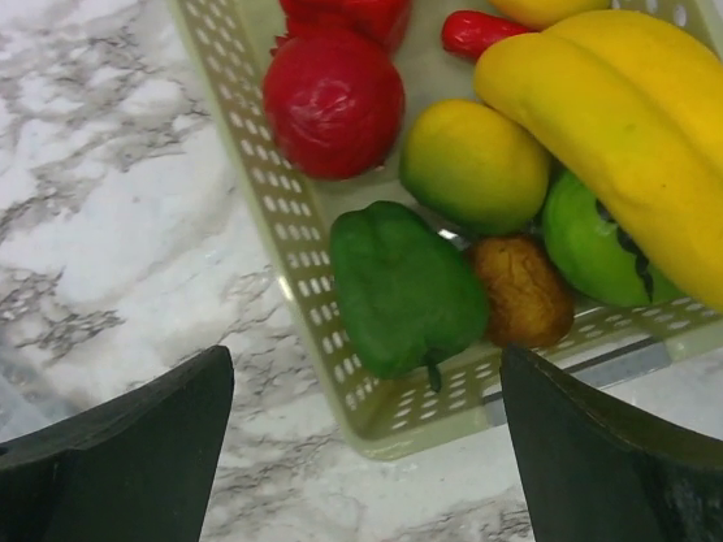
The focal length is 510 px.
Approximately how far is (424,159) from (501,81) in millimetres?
46

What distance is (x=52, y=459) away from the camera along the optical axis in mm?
71

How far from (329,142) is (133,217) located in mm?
170

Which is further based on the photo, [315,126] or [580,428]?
[315,126]

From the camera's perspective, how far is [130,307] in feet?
1.141

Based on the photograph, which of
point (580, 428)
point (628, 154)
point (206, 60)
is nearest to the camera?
point (580, 428)

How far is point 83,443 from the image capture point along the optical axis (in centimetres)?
8.0

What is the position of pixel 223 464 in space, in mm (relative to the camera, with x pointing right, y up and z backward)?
(-91, -128, -336)

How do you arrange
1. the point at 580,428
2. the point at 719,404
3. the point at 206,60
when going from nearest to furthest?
the point at 580,428 < the point at 206,60 < the point at 719,404

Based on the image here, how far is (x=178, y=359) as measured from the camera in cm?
34.1

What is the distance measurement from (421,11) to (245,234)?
0.560ft

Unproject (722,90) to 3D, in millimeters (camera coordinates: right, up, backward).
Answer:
(129, 65, -177)

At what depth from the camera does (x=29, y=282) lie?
36.4cm

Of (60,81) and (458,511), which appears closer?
(458,511)

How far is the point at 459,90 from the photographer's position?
0.297 metres

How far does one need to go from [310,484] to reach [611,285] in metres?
0.220

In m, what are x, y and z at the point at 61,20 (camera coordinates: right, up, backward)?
(-0.201, 0.168, -0.354)

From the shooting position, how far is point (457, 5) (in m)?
0.294

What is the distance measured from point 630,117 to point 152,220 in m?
0.286

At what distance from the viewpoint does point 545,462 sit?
0.104 metres

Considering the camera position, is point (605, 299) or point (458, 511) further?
point (458, 511)

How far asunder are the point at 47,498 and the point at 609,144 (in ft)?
0.607

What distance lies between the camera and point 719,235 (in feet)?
0.552
